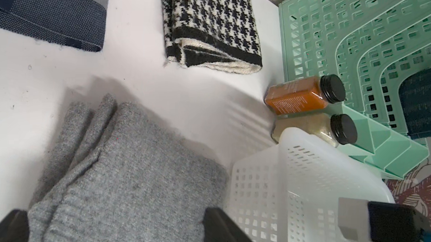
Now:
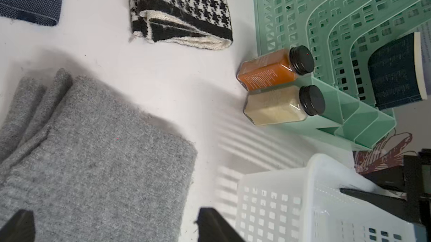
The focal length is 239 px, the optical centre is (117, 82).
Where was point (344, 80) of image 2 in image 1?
[373, 106]
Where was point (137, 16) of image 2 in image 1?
[172, 42]
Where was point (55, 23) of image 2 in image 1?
[99, 50]
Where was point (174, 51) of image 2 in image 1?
[205, 75]
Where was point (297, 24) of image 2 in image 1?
[326, 51]
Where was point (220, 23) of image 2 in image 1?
[250, 50]
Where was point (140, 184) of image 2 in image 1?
[177, 206]
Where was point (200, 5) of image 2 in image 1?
[231, 32]
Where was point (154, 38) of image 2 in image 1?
[187, 63]
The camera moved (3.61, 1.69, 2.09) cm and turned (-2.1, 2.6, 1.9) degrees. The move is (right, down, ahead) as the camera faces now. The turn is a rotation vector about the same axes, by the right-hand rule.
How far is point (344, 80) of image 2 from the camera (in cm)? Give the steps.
In image 1: (373, 106)
Lens distortion: small
Corrected for the turn = (373, 106) rotated by (2.1, -2.6, -1.9) degrees = (351, 88)
Disparity in y = 88 - 80 = 8 px, too small to triangulate
Depth by eye ≈ 48.9 cm
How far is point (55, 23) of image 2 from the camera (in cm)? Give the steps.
In image 1: (99, 50)
Lens distortion: small
Corrected for the turn = (99, 50) rotated by (2.1, -2.6, -1.9) degrees = (87, 42)
Disparity in x = 87 - 55 = 32 px
Pixels from centre = 87 - 117 = -30 px
Depth = (focal length × move right - pixels from centre × move ahead) / disparity = (239 × 3.61 - (-30) × 2.09) / 32 = (862.79 - (-62.7)) / 32 = 925.49 / 32 = 28.9 cm
